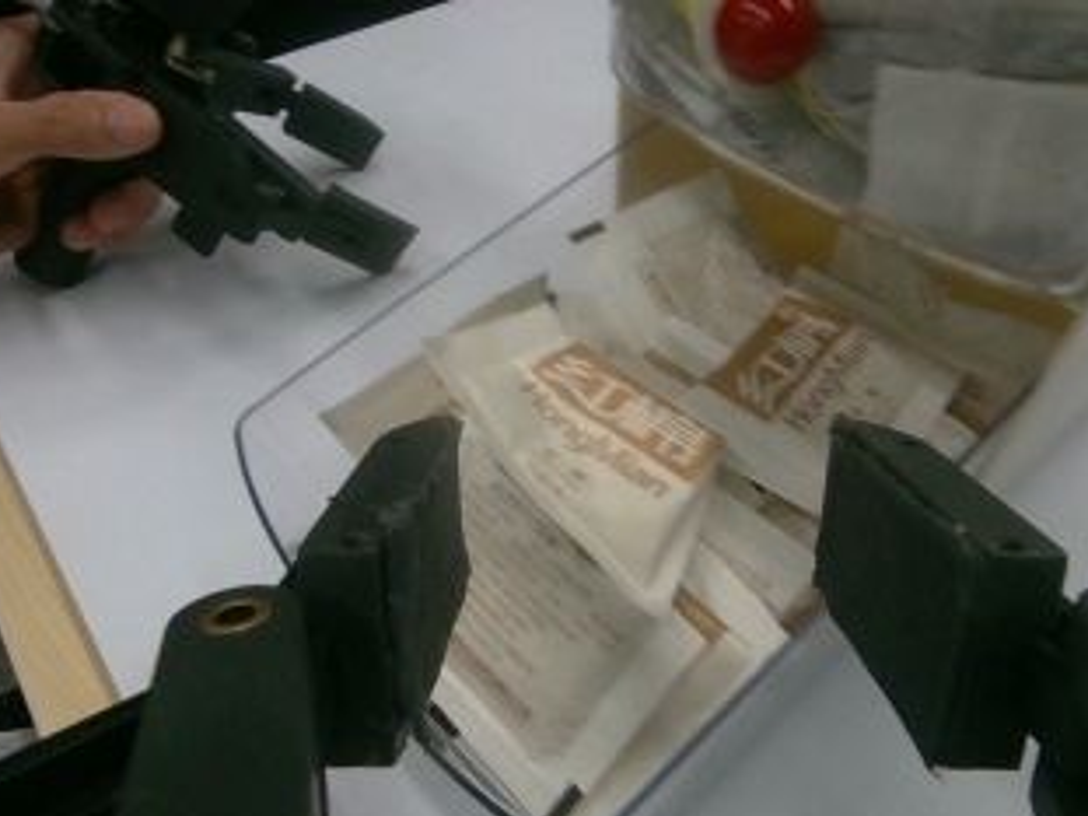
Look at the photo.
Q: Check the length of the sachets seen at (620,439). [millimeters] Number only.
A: 62
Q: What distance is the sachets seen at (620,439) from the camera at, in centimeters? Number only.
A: 15.7
